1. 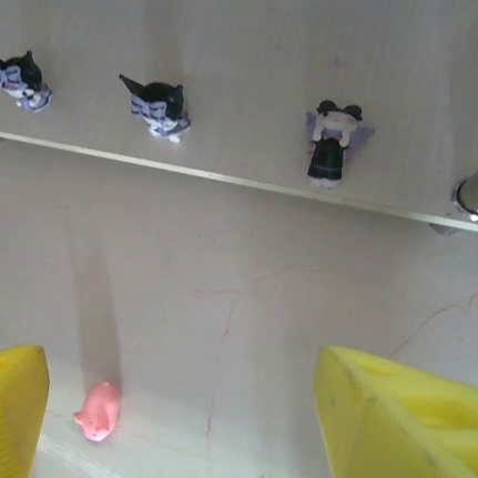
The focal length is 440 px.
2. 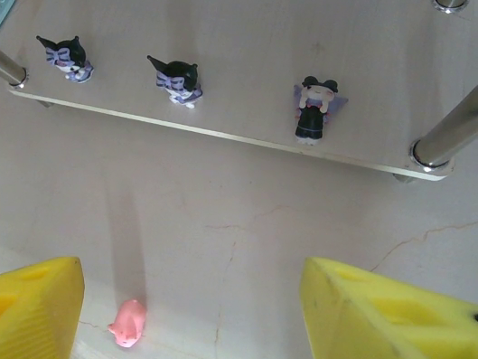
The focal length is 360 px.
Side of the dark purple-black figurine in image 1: right.
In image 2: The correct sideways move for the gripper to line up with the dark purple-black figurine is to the right.
